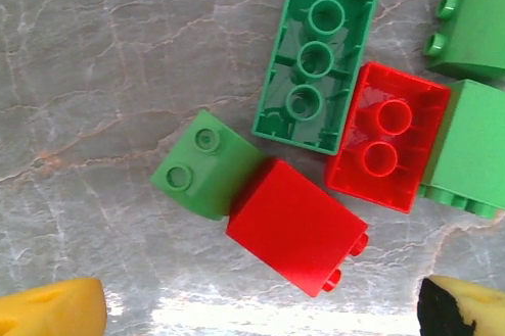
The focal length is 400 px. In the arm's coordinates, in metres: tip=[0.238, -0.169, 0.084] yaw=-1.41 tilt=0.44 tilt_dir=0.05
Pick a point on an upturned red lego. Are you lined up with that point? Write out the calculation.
Upturned red lego: pixel (387, 150)
Spot straight below the gripper: (249, 249)
Offset right in the picture ≈ 0.051 m
Offset up in the picture ≈ 0.033 m
Picture right, in the arm's axes = (cos(yaw), sin(yaw)) = (cos(-1.41), sin(-1.41)) = (0.160, -0.987)
Picture up, in the arm's axes = (-sin(yaw), cos(yaw)) = (0.987, 0.160)
Move = offset right × picture right + offset up × picture up = 0.051 × (0.160, -0.987) + 0.033 × (0.987, 0.160) = (0.041, -0.045) m
Target = tip + move = (0.238, -0.169) + (0.041, -0.045) = (0.279, -0.214) m
Distance to move = √(0.041² + (-0.045)²) = 0.061 m
Lined up (within 0.02 m)? 0.061 ≥ 0.02, so no
